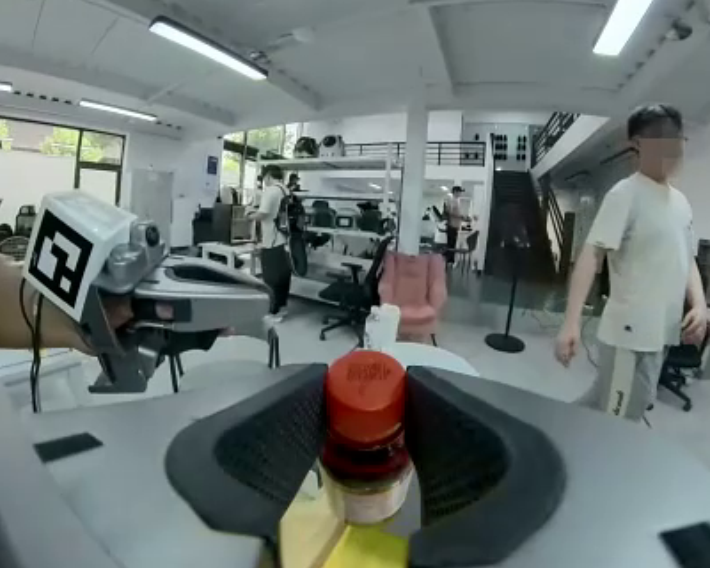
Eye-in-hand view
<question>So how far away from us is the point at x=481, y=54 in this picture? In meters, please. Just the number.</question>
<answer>1.82</answer>
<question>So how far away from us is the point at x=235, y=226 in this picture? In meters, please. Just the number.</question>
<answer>2.99</answer>
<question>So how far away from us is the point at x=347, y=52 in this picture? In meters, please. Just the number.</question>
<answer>2.11</answer>
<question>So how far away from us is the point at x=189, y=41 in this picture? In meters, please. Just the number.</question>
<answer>1.42</answer>
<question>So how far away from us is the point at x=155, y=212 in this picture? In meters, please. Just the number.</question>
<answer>4.82</answer>
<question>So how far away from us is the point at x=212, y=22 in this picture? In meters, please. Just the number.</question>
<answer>1.56</answer>
